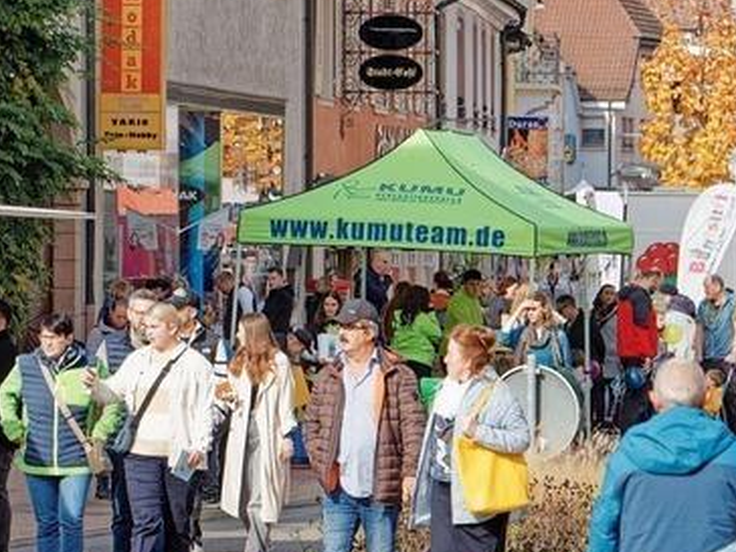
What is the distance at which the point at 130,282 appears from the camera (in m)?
25.5

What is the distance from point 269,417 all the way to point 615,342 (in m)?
13.4

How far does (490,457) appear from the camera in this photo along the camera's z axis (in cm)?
1358

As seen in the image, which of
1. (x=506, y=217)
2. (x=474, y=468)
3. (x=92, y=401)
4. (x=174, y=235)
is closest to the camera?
(x=474, y=468)

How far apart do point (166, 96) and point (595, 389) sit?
19.7ft

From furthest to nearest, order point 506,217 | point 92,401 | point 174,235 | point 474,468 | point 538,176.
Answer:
point 538,176, point 174,235, point 506,217, point 92,401, point 474,468

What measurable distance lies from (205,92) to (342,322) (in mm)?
21868

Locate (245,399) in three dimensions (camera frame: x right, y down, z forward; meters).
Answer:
(-0.71, 0.72, 17.38)

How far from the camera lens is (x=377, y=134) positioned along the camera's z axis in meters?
47.2

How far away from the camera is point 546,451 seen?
2048 cm

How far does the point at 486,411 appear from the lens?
44.8 feet

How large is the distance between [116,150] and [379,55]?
1280 centimetres

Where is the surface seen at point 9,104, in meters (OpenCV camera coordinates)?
(-3.21, -1.54, 26.77)

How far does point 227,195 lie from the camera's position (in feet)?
122

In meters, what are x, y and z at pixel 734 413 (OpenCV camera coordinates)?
(2.96, 1.11, 24.07)

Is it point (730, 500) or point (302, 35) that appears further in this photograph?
point (302, 35)

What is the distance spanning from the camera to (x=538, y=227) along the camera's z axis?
2408 centimetres

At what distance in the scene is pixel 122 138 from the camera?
1210 inches

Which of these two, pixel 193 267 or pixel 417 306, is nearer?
pixel 417 306

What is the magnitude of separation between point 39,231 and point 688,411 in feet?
61.9

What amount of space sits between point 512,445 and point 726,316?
18.3 meters

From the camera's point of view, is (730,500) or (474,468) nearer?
(730,500)

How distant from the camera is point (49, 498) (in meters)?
16.0
